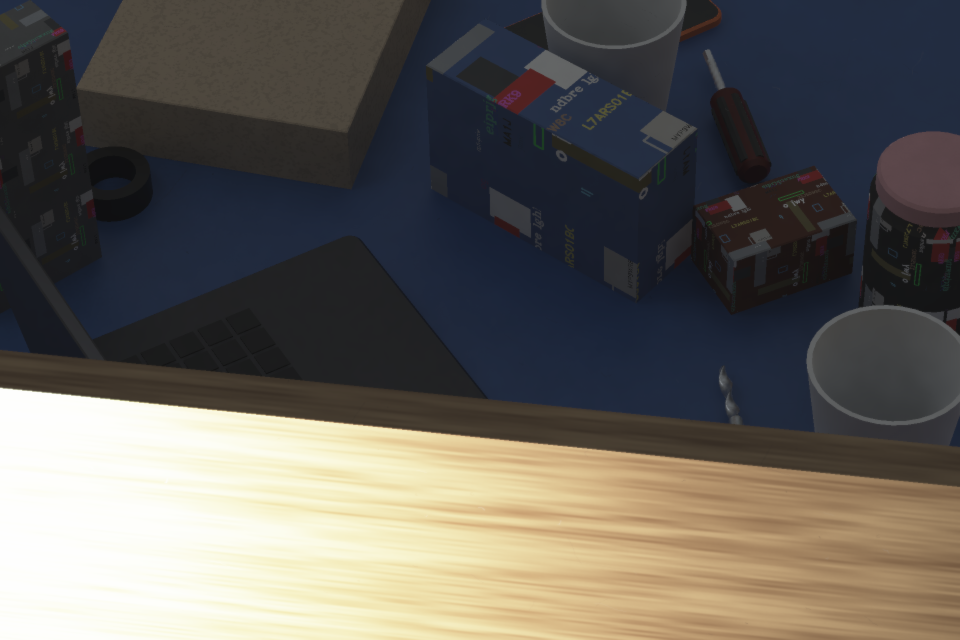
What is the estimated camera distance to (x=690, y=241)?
1899 millimetres

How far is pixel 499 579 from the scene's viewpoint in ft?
4.003

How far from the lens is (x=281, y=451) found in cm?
118.5

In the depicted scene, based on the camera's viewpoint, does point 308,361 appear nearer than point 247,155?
Yes

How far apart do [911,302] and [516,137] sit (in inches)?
10.19

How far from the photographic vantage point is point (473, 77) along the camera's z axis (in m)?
1.870

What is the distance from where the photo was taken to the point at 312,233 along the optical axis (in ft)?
6.327

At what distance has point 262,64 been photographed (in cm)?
196.6

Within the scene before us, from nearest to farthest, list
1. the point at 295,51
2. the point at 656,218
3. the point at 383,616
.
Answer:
the point at 383,616, the point at 656,218, the point at 295,51

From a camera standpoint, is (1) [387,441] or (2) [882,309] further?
(2) [882,309]

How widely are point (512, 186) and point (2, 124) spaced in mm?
316

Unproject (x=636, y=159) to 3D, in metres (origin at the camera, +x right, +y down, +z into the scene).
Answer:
(0.092, -0.095, 1.816)

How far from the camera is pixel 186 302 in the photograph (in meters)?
1.871

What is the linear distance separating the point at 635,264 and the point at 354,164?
20.9 cm

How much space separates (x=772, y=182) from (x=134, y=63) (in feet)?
1.368

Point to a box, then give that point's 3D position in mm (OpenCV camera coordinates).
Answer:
[773,239], at (176, -48, 1849)

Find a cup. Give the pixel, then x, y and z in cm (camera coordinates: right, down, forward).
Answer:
[886, 376], at (23.3, 3.2, 176.1)

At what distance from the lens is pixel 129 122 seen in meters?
1.964

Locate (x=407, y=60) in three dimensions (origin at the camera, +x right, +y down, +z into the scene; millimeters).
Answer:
(-48, -172, 2042)
